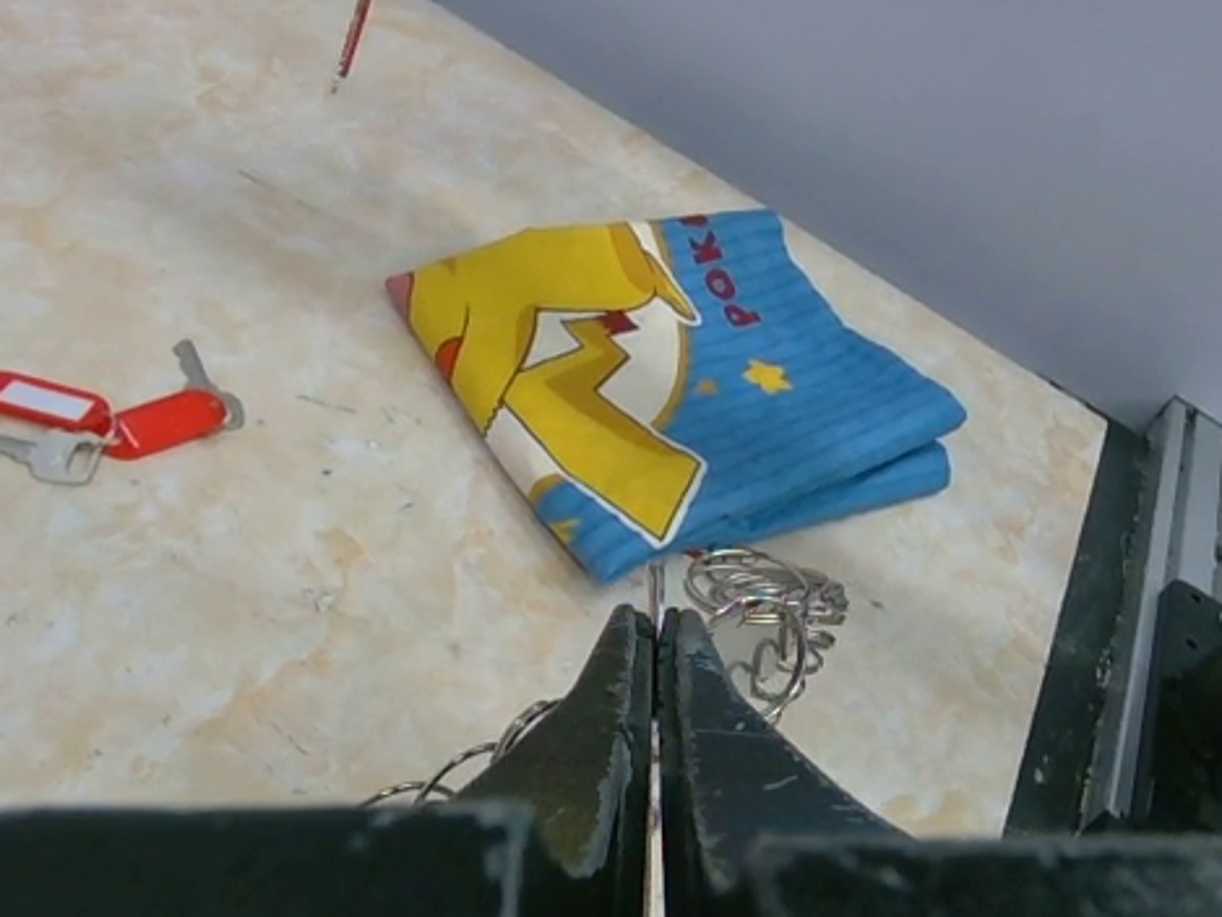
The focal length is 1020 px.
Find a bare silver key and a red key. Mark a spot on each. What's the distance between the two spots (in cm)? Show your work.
Bare silver key: pixel (58, 457), depth ~ 36.4 cm
Red key: pixel (181, 418), depth ~ 39.1 cm
Difference across the image ~ 3.6 cm
Depth difference = 39.1 - 36.4 = 2.7 cm
Total distance = sqrt(difference across the image**2 + depth difference**2) = sqrt(3.6**2 + 2.7**2) = 4.5 cm
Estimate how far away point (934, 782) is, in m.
0.412
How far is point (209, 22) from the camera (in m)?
0.600
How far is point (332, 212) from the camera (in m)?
0.519
